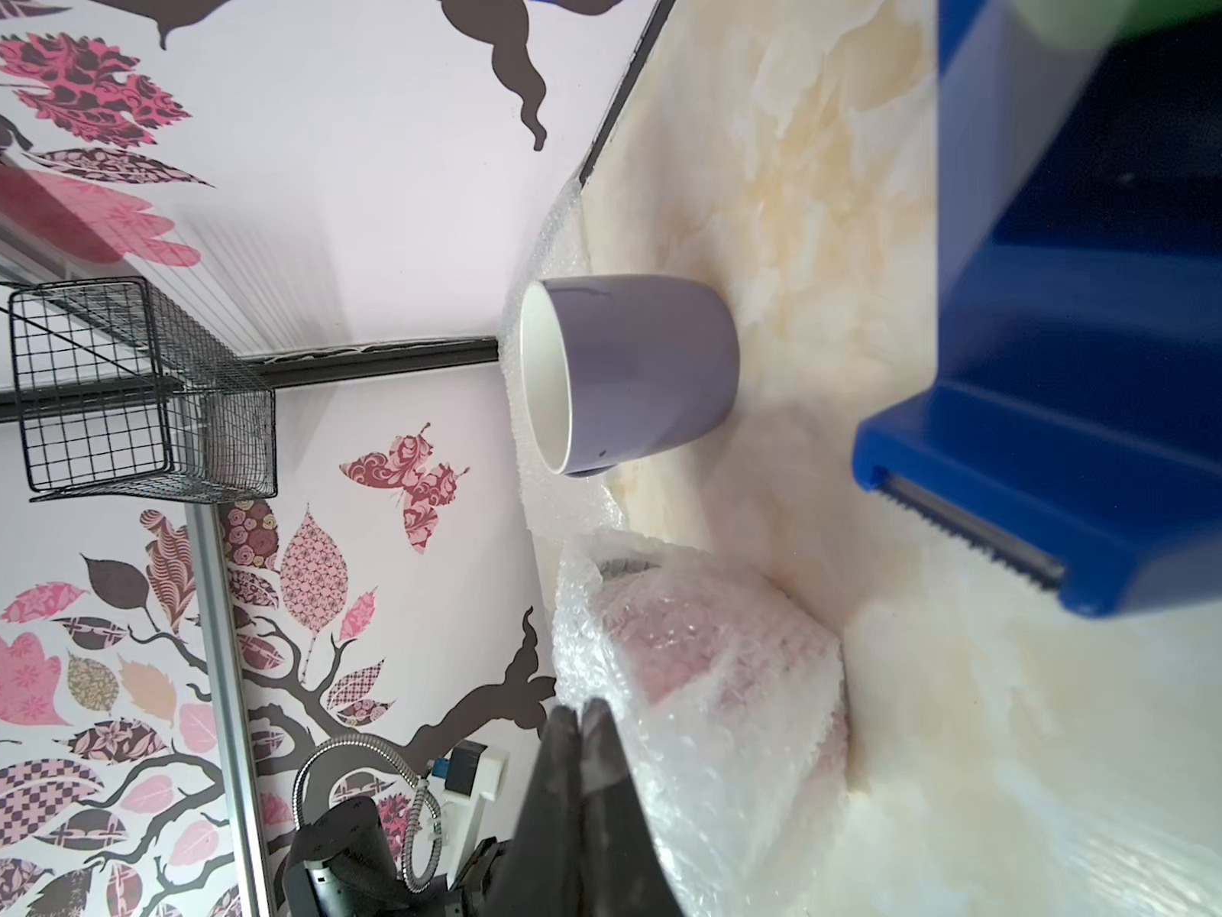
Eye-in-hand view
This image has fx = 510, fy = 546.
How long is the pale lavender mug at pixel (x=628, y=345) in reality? 4.5 inches
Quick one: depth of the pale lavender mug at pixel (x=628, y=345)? 8.6 inches
